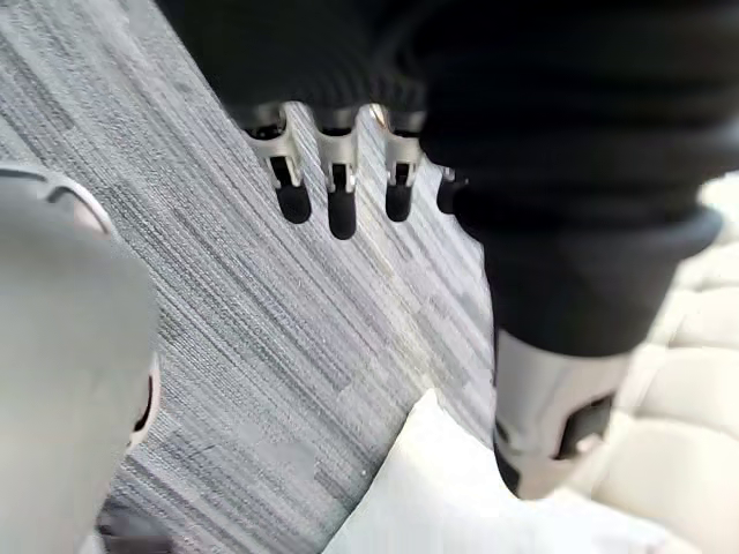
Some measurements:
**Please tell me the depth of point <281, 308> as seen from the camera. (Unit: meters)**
0.620 m from the camera.

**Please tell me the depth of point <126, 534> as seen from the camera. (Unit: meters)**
0.490 m from the camera.

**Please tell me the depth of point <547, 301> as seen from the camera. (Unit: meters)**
0.065 m from the camera.

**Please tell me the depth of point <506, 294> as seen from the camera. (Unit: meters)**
0.071 m from the camera.

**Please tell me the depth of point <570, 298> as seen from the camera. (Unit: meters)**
0.062 m from the camera.

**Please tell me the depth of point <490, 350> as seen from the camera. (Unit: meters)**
0.871 m from the camera.

